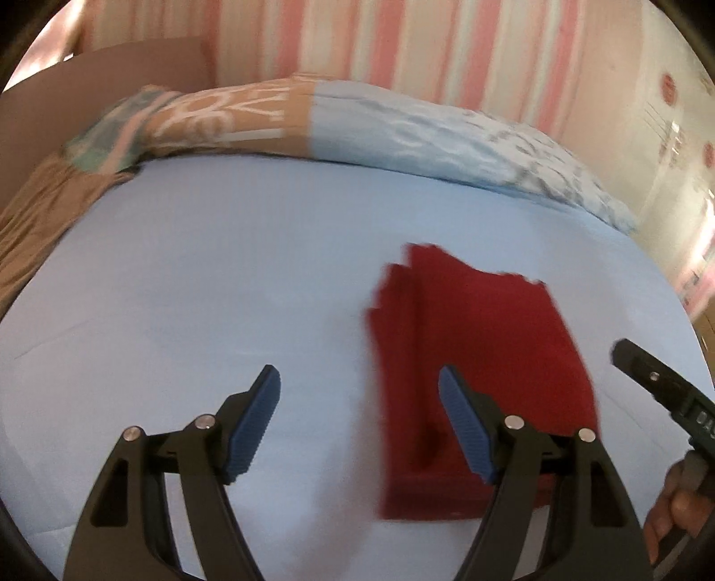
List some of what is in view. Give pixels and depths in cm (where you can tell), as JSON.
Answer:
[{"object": "brown headboard", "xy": [103, 76]}, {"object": "sheet", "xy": [201, 291], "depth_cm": 29.8}, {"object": "tan cloth", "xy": [40, 215]}]

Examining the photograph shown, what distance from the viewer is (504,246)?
450 millimetres

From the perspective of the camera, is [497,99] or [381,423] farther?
[497,99]

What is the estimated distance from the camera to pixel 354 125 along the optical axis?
57.4 centimetres

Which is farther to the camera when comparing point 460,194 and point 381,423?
point 460,194

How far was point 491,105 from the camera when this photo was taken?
1.20 m

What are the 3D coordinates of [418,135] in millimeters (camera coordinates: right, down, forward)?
(148, -386, 583)

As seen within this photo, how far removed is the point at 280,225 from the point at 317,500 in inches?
14.61

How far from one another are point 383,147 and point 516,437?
0.65 m

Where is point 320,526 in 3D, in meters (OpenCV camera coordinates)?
(-0.029, 0.173, 0.149)

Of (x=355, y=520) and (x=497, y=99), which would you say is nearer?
(x=355, y=520)

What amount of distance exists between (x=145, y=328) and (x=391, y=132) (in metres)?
0.63

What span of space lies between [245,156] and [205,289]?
0.51 m

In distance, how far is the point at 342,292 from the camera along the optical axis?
12.75 inches

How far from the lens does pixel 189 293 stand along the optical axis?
29.2cm

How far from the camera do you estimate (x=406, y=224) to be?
1.481 ft

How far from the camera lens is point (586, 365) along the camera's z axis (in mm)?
275

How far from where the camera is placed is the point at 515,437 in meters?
0.06
